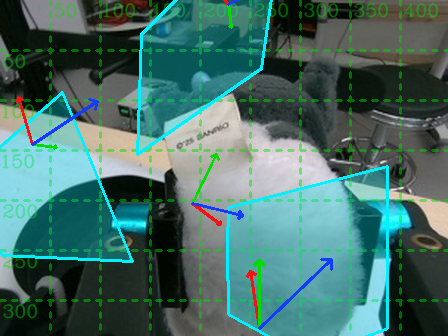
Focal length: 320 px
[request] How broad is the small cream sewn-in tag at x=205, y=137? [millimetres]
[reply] Approximately 21 mm.
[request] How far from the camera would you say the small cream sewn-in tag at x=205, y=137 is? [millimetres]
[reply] Approximately 83 mm.
